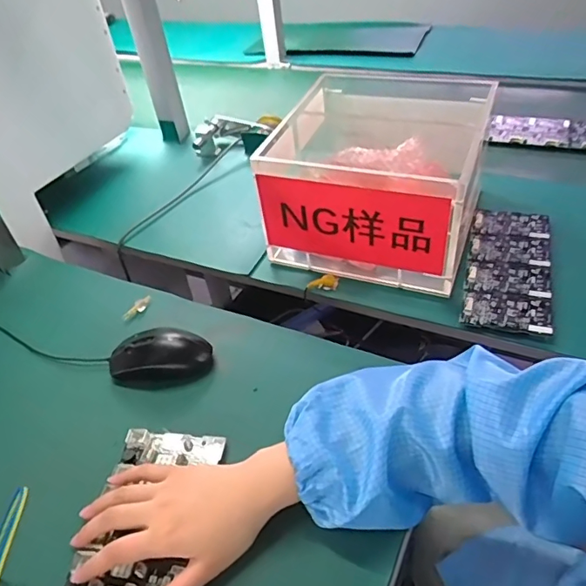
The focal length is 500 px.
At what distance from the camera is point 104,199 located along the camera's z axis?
882 millimetres

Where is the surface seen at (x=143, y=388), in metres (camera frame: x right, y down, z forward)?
(-0.161, 0.103, 0.540)

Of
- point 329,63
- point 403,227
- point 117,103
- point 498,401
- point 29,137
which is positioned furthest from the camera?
point 329,63

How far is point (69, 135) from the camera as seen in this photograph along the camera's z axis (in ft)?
2.834

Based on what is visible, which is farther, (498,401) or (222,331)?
(222,331)

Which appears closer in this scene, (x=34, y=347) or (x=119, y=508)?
(x=119, y=508)

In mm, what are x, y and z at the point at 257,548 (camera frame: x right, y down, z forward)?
(-29, 204, 401)

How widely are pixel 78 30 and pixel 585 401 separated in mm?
850

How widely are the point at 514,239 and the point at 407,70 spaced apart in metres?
0.685

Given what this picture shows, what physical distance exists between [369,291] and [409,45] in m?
0.796

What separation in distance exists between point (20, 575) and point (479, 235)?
633 millimetres

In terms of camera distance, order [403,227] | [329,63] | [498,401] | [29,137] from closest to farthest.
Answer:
[498,401] → [403,227] → [29,137] → [329,63]

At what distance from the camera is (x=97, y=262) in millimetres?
880

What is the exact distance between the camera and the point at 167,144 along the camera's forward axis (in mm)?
989

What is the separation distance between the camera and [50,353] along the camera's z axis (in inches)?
23.32

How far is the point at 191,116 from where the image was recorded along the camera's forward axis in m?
1.373

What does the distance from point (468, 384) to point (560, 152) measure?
23.30 inches

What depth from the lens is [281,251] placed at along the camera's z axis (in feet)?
2.267

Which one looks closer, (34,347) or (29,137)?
(34,347)

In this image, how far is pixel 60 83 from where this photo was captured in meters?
0.811

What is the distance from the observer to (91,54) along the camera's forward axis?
82.8 centimetres

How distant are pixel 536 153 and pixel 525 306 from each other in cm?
37.3

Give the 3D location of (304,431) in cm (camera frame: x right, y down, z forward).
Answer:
(0.9, 11.2, 40.9)
